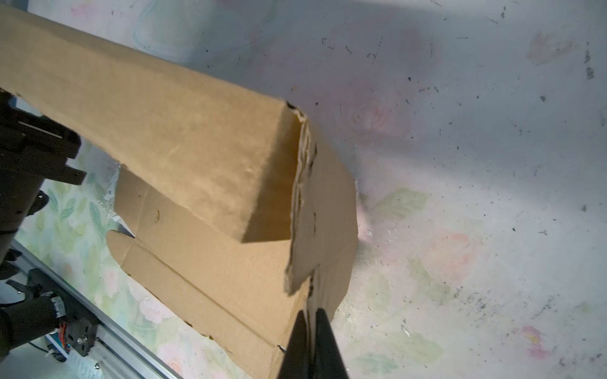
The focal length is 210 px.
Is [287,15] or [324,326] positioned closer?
[324,326]

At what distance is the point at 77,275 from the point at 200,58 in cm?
42.2

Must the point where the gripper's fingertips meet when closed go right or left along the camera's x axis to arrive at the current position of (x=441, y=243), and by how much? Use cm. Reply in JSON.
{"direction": "right", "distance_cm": 12.9}

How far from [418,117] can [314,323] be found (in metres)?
0.203

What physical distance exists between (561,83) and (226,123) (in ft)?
0.874

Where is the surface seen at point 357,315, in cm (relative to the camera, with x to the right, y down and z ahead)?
(5.3, 11.9, 23.4)

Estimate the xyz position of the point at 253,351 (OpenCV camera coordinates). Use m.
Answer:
(-0.071, 0.183, 0.272)

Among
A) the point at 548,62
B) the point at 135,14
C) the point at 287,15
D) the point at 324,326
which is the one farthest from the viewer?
the point at 135,14

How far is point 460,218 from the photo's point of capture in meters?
0.202

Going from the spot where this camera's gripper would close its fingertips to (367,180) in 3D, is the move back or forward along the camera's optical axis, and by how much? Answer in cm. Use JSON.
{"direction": "forward", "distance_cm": 13.2}

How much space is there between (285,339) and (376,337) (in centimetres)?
10.5

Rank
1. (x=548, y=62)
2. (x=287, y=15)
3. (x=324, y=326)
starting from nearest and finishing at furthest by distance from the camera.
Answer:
1. (x=324, y=326)
2. (x=548, y=62)
3. (x=287, y=15)

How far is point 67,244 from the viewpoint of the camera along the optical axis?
391mm

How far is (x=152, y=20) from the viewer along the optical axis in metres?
0.309

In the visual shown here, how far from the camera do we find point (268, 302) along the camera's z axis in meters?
0.262

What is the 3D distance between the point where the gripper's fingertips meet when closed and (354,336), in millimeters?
176

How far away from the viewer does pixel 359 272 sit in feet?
0.759

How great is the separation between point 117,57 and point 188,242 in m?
0.240

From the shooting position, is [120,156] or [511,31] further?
[511,31]

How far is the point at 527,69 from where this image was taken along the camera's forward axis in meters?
0.183

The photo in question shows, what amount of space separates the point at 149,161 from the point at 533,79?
28.6cm

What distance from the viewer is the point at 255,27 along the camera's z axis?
259mm

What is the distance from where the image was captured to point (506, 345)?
0.637ft

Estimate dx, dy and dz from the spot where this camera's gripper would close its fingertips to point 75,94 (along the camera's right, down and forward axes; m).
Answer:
(-0.117, -0.099, 0.013)

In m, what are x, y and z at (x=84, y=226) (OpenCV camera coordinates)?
(-0.394, 0.045, 0.374)

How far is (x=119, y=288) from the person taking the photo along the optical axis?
0.353m

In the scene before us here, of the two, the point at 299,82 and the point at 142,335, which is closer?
the point at 299,82
